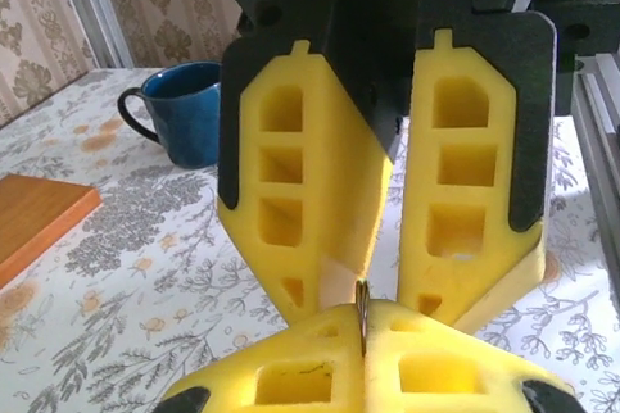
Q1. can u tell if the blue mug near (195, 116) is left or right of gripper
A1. Left.

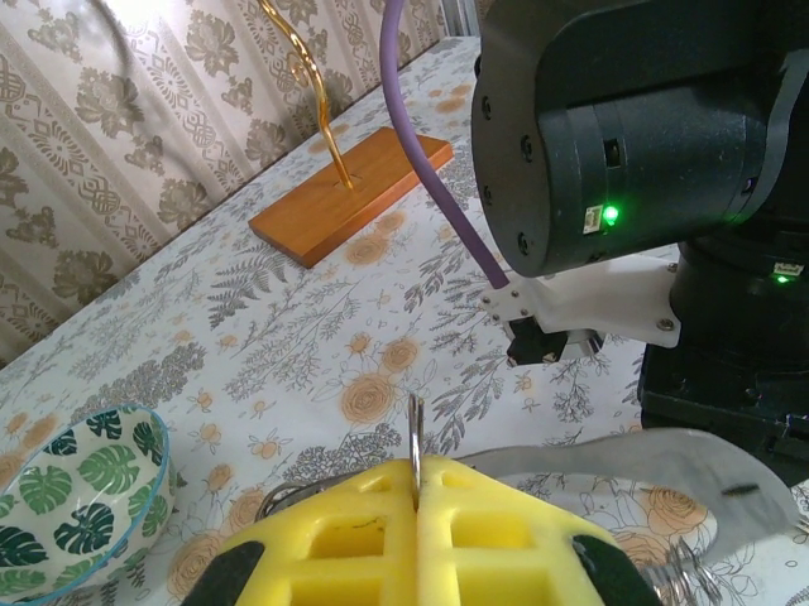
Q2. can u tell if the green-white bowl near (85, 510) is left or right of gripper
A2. Left.

